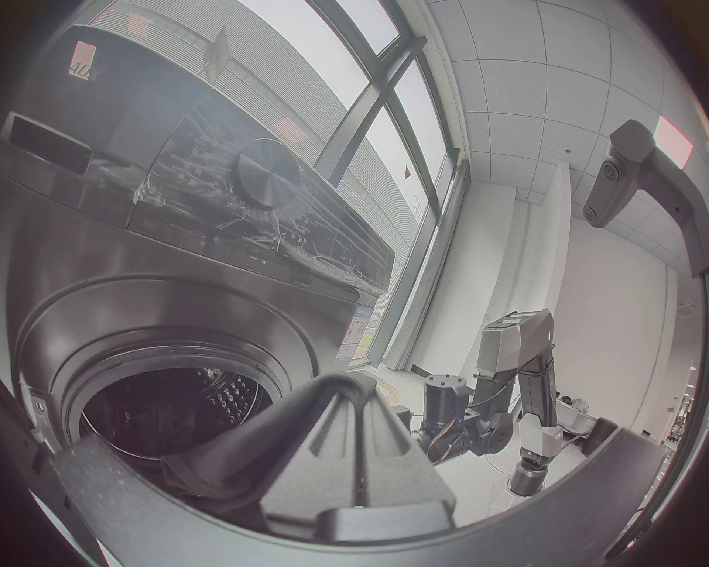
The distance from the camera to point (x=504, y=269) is 205 cm.
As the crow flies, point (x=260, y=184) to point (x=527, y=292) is 284 cm.
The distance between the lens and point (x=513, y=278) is 198 cm.
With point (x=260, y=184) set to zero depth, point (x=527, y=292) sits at 175 cm.
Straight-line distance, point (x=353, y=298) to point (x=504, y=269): 260 cm.
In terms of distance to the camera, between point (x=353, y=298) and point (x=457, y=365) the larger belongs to point (x=457, y=365).
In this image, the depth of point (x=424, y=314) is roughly 217 cm.
